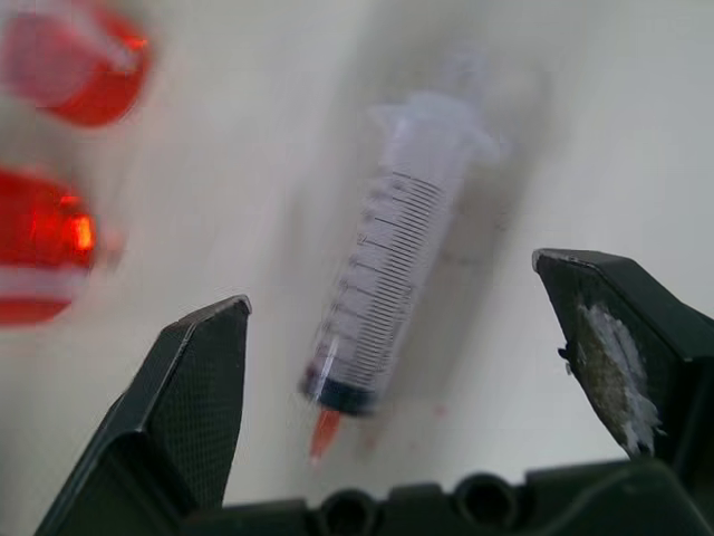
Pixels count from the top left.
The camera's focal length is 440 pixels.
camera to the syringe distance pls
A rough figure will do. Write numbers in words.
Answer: one hundred fifty-seven millimetres
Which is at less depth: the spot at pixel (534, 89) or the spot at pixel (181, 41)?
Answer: the spot at pixel (534, 89)
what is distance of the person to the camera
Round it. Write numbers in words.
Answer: not in this picture
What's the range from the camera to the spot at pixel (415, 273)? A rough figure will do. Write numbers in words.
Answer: one hundred sixty-one millimetres
